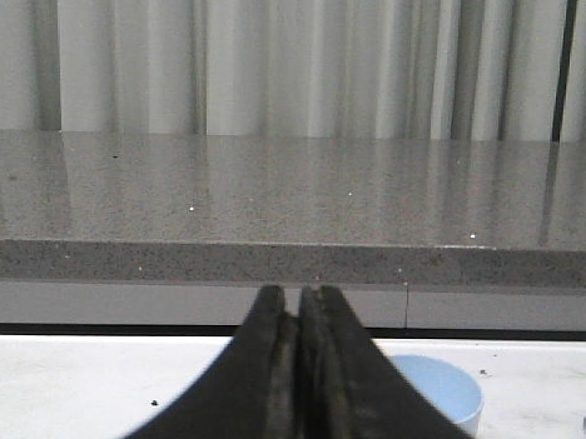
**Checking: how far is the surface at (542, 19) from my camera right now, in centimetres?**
112.4

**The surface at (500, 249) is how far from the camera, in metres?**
0.575

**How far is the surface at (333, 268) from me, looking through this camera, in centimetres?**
58.5

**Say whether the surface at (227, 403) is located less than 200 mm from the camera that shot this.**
Yes.

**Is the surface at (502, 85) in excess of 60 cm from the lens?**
Yes.

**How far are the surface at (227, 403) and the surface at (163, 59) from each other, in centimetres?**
112.3

